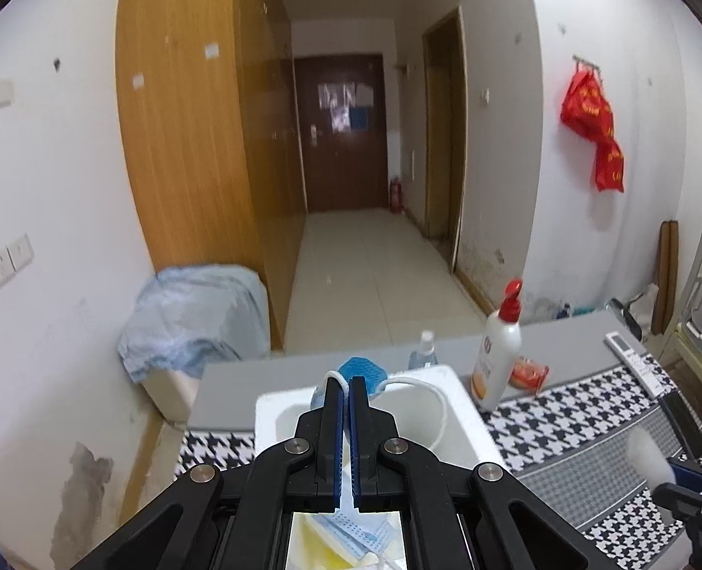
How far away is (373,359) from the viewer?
501mm

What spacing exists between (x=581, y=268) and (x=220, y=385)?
1.806 metres

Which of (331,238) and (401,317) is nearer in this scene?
(401,317)

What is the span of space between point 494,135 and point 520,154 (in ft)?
0.899

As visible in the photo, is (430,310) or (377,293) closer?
(430,310)

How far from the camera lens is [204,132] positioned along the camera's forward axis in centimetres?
103.5

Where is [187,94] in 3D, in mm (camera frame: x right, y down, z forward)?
(-661, -803, 937)

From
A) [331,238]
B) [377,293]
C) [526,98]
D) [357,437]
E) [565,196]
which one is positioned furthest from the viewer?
[331,238]

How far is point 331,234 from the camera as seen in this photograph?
3.139 meters

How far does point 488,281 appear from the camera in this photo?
5.730 ft

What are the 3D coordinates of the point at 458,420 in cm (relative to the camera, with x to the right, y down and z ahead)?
(8.7, 10.8, 21.7)

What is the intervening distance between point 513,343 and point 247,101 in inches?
52.80

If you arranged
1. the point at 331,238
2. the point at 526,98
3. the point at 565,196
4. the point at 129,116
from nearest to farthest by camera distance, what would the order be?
the point at 129,116
the point at 526,98
the point at 565,196
the point at 331,238

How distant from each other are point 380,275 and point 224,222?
1.350 metres

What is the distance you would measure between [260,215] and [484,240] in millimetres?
1320

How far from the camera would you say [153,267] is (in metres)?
1.303

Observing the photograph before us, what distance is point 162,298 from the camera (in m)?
1.156

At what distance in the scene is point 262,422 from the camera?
221mm

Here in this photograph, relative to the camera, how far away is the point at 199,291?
117.9cm

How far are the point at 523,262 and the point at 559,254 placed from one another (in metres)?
0.229

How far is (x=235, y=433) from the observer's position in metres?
0.379

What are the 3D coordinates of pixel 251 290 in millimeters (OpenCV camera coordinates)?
(-432, 20, 1276)
